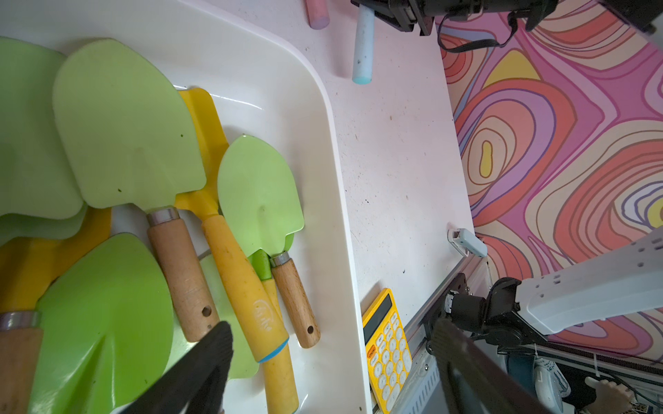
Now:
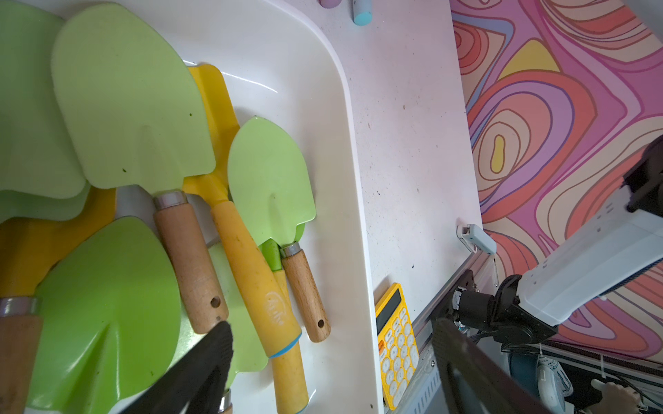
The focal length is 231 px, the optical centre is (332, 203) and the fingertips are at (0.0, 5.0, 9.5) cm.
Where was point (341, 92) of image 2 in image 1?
[323, 108]
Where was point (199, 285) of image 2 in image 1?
[191, 295]
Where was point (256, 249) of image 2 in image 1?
[245, 260]
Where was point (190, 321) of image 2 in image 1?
[182, 330]
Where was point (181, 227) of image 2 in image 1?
[173, 242]
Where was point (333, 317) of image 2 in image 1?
[323, 323]
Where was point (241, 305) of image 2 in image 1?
[231, 313]
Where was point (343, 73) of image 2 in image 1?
[324, 92]
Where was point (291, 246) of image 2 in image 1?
[280, 255]
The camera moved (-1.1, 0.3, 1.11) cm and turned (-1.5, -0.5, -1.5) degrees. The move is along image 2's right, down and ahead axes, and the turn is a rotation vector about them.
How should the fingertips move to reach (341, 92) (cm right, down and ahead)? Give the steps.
Same point in image 1: (323, 108)
Lens distortion: small
Without the rotation = (323, 108) rotated by (1.5, 0.5, 1.5) degrees = (328, 101)
Shift in x = 328 - 341 = -13 px
Pixels from centre = 328 - 332 = -4 px
Depth = (focal length × move right - pixels from centre × move ahead) / shift = (231 × (-1.1) - (-4) × 1.11) / (-13) = (-254.1 - (-4.44)) / (-13) = -249.66 / (-13) = 19.2 cm
Right of the camera ≈ 0.8 cm
Down from the camera ≈ -8.7 cm
Offset = (right, down, depth) - fingertips = (0.8, -8.7, 19.2) - (0.0, 5.0, 9.5) = (0.8, -13.7, 9.7) cm
Would the fingertips close on that exact spot? no
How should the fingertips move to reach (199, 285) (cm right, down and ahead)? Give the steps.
Same point in image 1: (191, 295)
Lens distortion: small
Without the rotation = (191, 295) rotated by (1.5, 0.5, 1.5) degrees = (193, 284)
Shift in x = 193 - 199 = -6 px, too small to triangulate
Depth by eye ≈ 14.9 cm
Right of the camera ≈ -8.6 cm
Down from the camera ≈ 4.9 cm
Offset = (right, down, depth) - fingertips = (-8.6, 4.9, 14.9) - (0.0, 5.0, 9.5) = (-8.6, -0.1, 5.4) cm
Would the fingertips close on that exact spot? no
